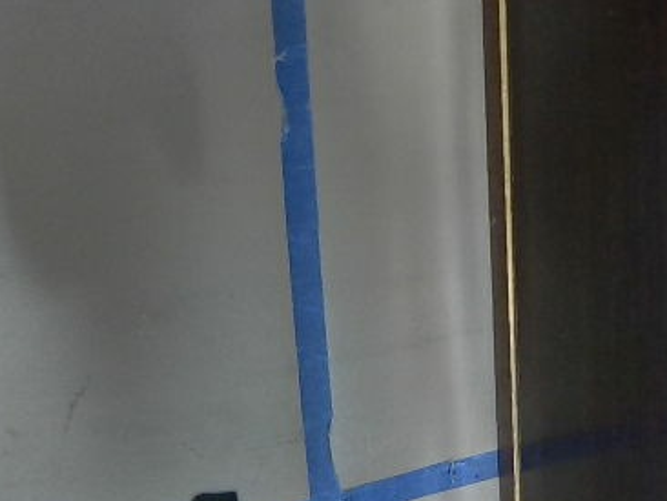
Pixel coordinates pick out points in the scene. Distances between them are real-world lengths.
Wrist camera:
Determine the distance from pixel column 516, row 86 to pixel column 616, row 219.
Answer: That's roughly 6.3 cm.
Looking at this photo, what's the depth of pixel column 616, row 219?
Answer: Maybe 21.5 cm.
Looking at this photo, what's the depth of pixel column 6, row 228?
Answer: Pixel column 6, row 228 sits about 24.9 cm away.
Could you estimate how far pixel column 261, row 257 is from the camera?
Answer: I'd estimate 27.2 cm.
What's the distance to pixel column 270, row 219 from the camera position?
Answer: Approximately 27.0 cm.
Where along the depth axis is pixel column 543, row 30, counting from the camera?
Answer: It's 23.8 cm away.
What's the depth of pixel column 516, row 86 in this frame?
Answer: The depth is 25.8 cm.
